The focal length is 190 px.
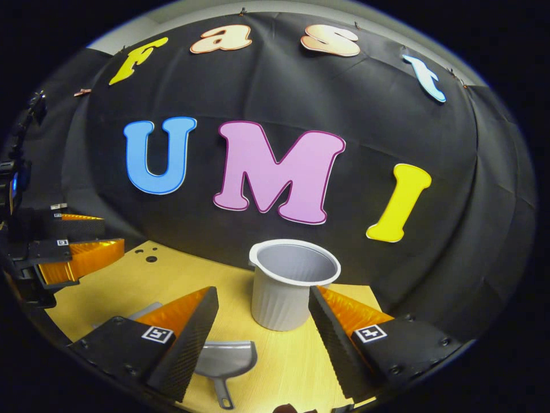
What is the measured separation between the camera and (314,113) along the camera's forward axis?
0.436 metres

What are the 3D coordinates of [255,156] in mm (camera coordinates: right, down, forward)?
(-54, -158, 494)

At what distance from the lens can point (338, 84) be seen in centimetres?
39.2

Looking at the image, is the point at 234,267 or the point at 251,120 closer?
the point at 251,120

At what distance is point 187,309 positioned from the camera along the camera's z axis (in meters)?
0.097

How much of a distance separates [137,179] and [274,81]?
620mm

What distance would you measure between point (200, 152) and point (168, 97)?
28.1cm

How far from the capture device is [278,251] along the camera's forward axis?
1.652ft

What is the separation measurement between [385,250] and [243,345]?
58.0 centimetres

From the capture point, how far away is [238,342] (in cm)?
33.8

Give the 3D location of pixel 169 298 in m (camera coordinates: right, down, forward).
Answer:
(-0.325, 0.329, 0.437)

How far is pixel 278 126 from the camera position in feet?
1.511

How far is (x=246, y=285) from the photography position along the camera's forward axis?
23.73 inches

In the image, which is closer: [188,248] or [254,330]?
[254,330]

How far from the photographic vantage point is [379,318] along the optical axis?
8.2 centimetres

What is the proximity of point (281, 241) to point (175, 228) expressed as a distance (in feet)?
1.381

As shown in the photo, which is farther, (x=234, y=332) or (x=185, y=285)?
(x=185, y=285)

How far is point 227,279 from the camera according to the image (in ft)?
2.034

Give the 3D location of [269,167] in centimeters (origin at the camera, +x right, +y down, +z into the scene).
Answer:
(-1.4, -12.3, 50.3)

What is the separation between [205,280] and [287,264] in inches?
12.28

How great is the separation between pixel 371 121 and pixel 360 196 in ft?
0.855
